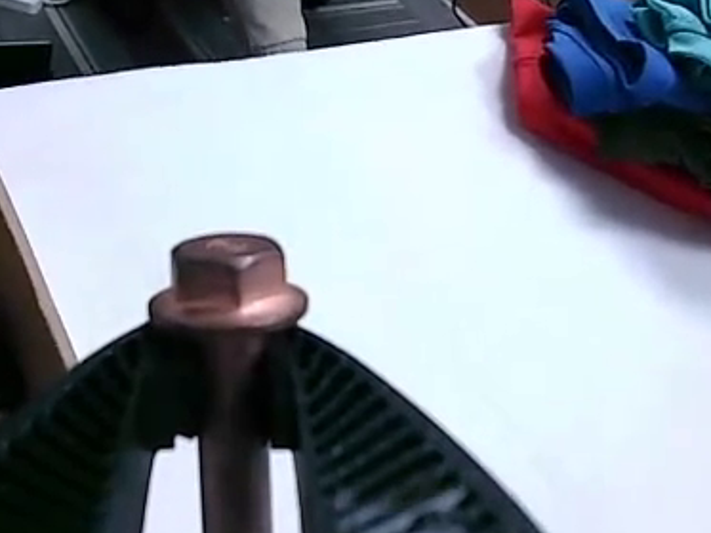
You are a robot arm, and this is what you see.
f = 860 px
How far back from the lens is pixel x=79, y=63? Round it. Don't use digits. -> sixty-three inches
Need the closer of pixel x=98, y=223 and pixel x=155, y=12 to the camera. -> pixel x=98, y=223
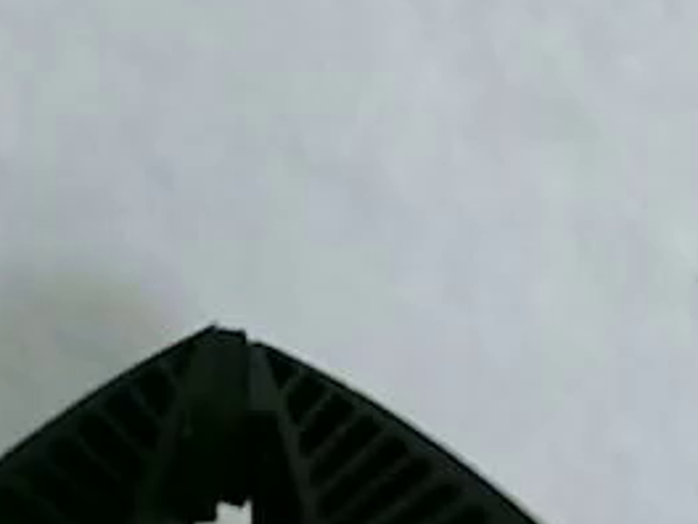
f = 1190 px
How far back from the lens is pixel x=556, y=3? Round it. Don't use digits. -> seven inches
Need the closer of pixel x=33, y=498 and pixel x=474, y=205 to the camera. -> pixel x=33, y=498
